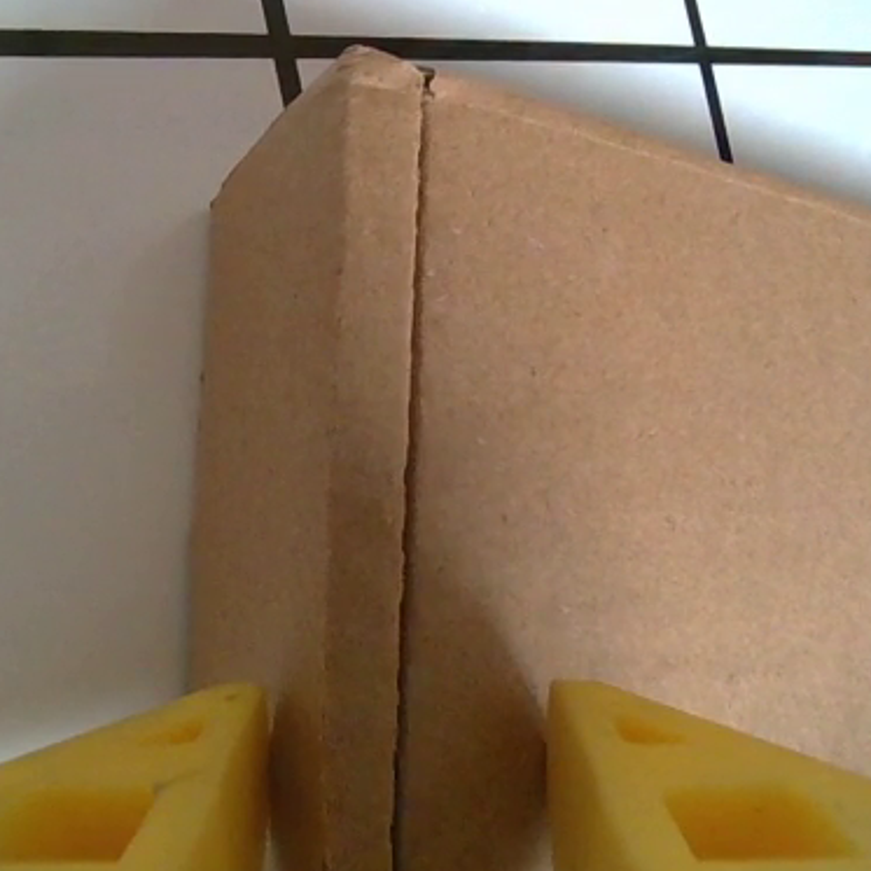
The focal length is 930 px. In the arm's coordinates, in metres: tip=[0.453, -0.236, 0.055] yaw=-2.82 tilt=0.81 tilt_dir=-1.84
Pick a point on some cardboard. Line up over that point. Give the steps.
Cardboard: pixel (727, 444)
Going straight down, the gripper lands at: (406, 729)
Gap right in the picture ≈ 0.039 m
Gap up in the picture ≈ 0.030 m
Picture right, in the arm's axes = (cos(yaw), sin(yaw)) = (cos(-2.82), sin(-2.82)) = (-0.949, -0.316)
Picture up, in the arm's axes = (-sin(yaw), cos(yaw)) = (0.316, -0.949)
Move = gap right · picture right + gap up · picture up = 0.039 · (-0.949, -0.316) + 0.030 · (0.316, -0.949) = (-0.028, -0.041) m
Goal = tip + move = (0.453, -0.236) + (-0.028, -0.041) = (0.425, -0.277) m
Length of the move = √((-0.028)² + (-0.041)²) = 0.050 m
Already lined up (within 0.02 m)? 0.050 ≥ 0.02, so no
